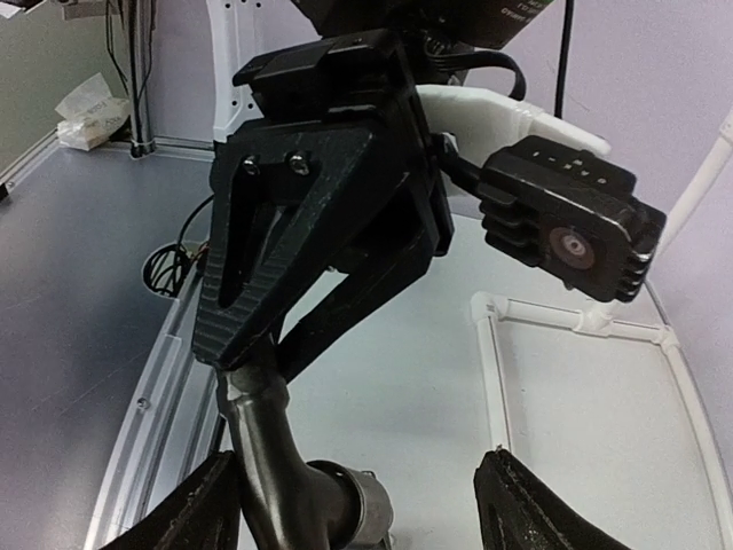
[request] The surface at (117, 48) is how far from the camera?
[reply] Approximately 517 mm
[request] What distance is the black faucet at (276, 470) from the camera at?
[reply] Approximately 85 mm
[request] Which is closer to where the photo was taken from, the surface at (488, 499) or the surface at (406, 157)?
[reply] The surface at (488, 499)
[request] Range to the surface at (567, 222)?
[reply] Approximately 93 mm
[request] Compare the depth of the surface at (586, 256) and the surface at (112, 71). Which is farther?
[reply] The surface at (112, 71)
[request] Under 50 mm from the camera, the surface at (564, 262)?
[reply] No
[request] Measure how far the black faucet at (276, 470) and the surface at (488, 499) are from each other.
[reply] Approximately 54 mm
